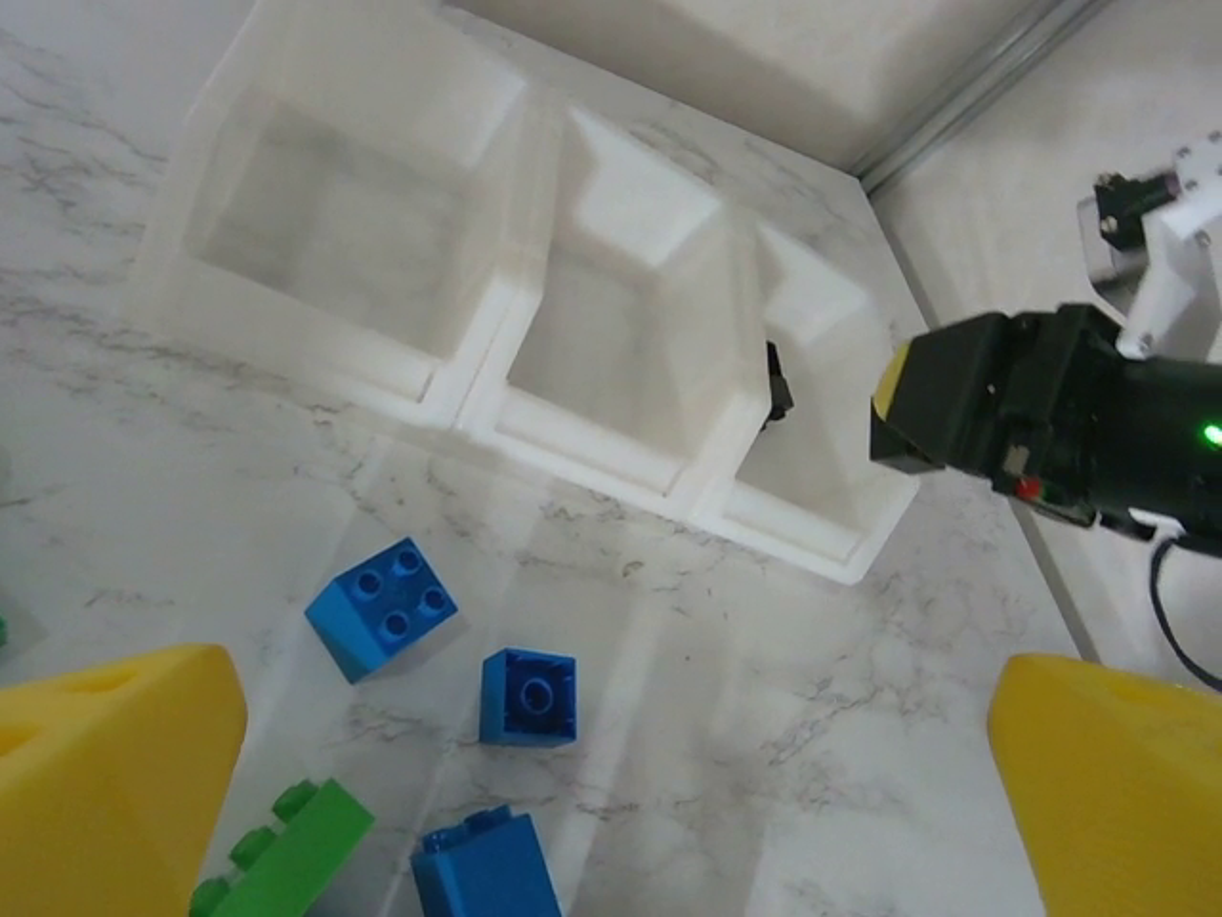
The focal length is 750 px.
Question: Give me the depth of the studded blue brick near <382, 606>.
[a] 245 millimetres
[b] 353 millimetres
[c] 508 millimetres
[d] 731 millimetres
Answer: a

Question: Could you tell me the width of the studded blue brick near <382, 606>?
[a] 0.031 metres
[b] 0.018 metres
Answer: a

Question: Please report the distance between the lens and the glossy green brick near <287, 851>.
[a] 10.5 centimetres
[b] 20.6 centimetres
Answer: b

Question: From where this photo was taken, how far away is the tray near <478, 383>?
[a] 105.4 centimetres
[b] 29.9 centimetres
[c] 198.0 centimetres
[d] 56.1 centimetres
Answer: b

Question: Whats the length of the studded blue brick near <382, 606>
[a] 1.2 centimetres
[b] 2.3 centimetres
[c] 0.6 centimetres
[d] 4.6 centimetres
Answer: d

